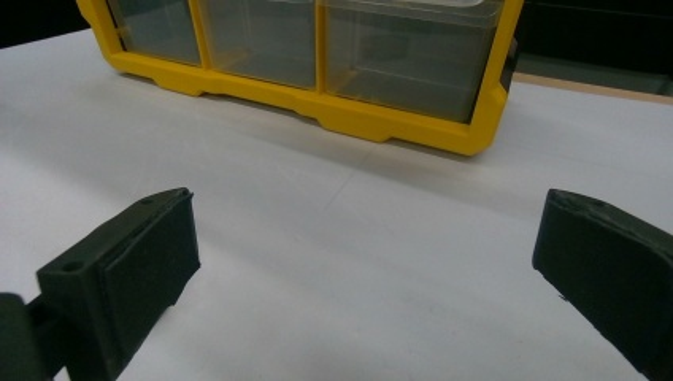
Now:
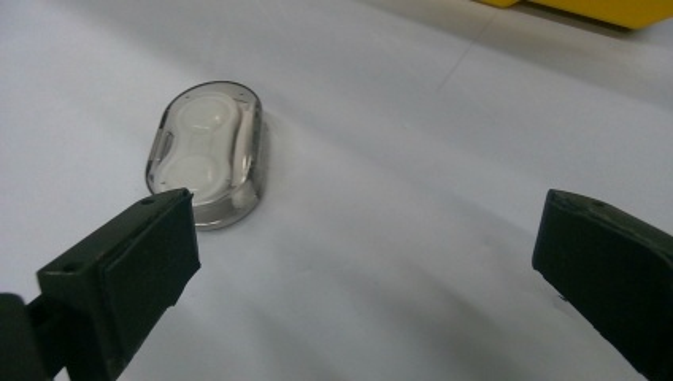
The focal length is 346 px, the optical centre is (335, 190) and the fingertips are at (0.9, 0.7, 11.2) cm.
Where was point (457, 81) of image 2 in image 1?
[343, 200]
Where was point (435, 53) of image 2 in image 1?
[326, 179]
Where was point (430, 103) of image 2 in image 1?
[320, 219]
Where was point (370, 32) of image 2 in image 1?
[276, 165]
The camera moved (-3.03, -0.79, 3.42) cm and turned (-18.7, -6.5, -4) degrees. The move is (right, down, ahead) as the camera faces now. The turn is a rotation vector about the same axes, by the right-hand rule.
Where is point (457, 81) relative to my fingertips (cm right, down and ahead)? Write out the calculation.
Same point in image 1: (343, 200)
Lens distortion: small
With the camera's turn undone = (343, 200) rotated by (18.7, 6.5, 4) degrees = (388, 85)
Shift in x = 388 − 457 = -69 px
Pixels from centre = 388 − 335 = 53 px
Depth = (focal length × move right − pixels from centre × move ahead) ÷ shift = (346 × (-3.03) − 53 × 3.42) ÷ (-69) = (-1048.38 − 181.26) ÷ (-69) = -1229.64 ÷ (-69) = 17.8 cm
Right of the camera = (x − centre x) × depth ÷ focal length = (457 − 335) × 17.8 ÷ 346 = 6.3 cm
Down from the camera = (y − centre y) × depth ÷ focal length = (81 − 190) × 17.8 ÷ 346 = -5.6 cm
Offset = (right, down, depth) − fingertips = (6.3, -5.6, 17.8) − (0.9, 0.7, 11.2) = (5.4, -6.3, 6.6) cm
Between the fingers? no
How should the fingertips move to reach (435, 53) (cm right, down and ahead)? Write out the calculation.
Same point in image 1: (326, 179)
Lens distortion: small
With the camera's turn undone = (326, 179) rotated by (18.7, 6.5, 4) degrees = (371, 61)
Shift in x = 371 − 435 = -64 px
Pixels from centre = 371 − 335 = 36 px
Depth = (focal length × move right − pixels from centre × move ahead) ÷ shift = (346 × (-3.03) − 36 × 3.42) ÷ (-64) = (-1048.38 − 123.12) ÷ (-64) = -1171.5 ÷ (-64) = 18.3 cm
Right of the camera = (x − centre x) × depth ÷ focal length = (435 − 335) × 18.3 ÷ 346 = 5.3 cm
Down from the camera = (y − centre y) × depth ÷ focal length = (53 − 190) × 18.3 ÷ 346 = -7.2 cm
Offset = (right, down, depth) − fingertips = (5.3, -7.2, 18.3) − (0.9, 0.7, 11.2) = (4.4, -7.9, 7.1) cm
Between the fingers? no
